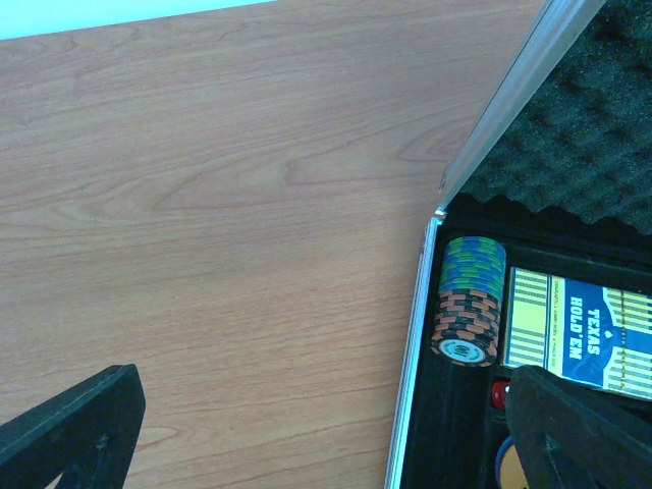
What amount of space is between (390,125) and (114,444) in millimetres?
308

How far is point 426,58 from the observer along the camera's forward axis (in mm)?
362

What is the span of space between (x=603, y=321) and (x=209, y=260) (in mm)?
268

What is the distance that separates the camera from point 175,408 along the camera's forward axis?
26.1 centimetres

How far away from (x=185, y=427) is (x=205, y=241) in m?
0.129

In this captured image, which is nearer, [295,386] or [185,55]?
[295,386]

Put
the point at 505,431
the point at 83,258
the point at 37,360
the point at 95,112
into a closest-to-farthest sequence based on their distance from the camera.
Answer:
the point at 505,431, the point at 37,360, the point at 83,258, the point at 95,112

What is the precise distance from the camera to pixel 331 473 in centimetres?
24.5

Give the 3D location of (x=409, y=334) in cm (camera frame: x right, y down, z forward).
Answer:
(5.6, 5.6, 25.5)

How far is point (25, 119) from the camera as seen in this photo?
350mm

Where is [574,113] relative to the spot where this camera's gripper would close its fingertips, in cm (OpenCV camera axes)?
(10.7, -9.1, 7.3)

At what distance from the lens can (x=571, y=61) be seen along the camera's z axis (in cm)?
15.2

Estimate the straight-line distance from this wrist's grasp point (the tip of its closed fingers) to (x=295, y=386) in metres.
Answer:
0.179

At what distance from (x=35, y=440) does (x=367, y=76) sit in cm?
35.7

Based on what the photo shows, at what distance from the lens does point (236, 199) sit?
12.39 inches

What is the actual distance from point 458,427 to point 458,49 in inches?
12.62

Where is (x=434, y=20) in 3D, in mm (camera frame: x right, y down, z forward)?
(108, -217, 379)

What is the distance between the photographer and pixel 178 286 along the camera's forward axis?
290 mm

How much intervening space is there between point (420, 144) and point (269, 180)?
0.128 m

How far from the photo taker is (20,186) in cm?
32.5

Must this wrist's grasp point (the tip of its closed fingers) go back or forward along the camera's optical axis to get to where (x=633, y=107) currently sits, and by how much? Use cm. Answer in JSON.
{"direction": "forward", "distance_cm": 7.0}

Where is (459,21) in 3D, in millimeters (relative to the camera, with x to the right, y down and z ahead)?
(132, -215, 377)

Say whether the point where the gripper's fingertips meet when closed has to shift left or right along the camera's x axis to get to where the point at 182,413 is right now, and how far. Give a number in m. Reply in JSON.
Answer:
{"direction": "left", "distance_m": 0.092}

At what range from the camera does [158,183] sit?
32.2 centimetres

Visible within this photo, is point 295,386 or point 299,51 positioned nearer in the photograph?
point 295,386

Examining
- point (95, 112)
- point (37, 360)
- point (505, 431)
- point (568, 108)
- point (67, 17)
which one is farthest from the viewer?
point (67, 17)

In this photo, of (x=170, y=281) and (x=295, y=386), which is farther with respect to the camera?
(x=170, y=281)
